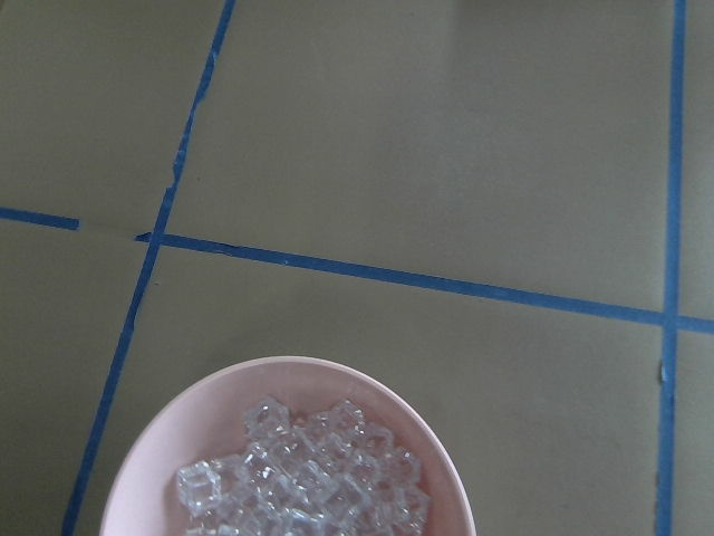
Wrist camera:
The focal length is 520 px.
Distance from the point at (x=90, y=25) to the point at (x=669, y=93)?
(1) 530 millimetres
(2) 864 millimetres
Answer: (1) 530 millimetres
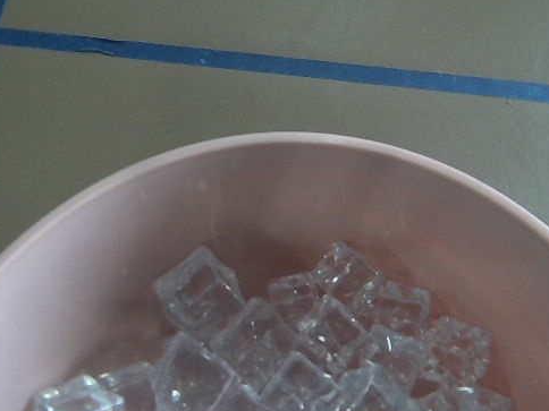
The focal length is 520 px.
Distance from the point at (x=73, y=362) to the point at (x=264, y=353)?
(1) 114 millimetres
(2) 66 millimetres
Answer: (2) 66 millimetres
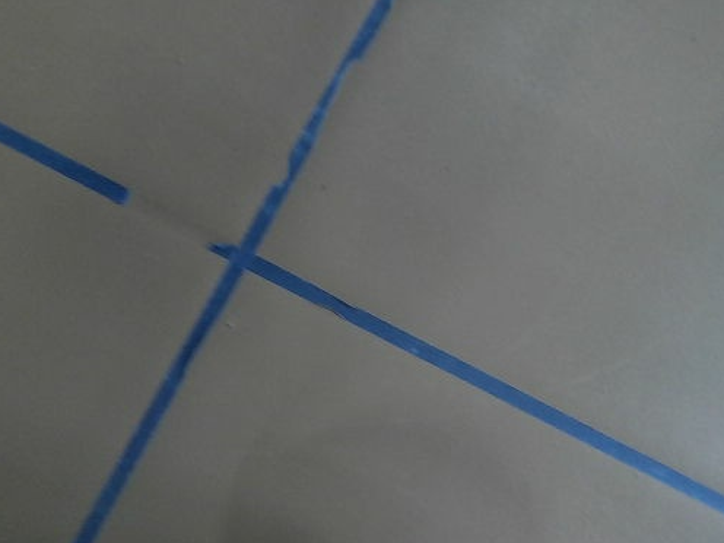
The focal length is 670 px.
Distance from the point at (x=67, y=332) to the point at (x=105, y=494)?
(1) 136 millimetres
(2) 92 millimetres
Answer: (2) 92 millimetres
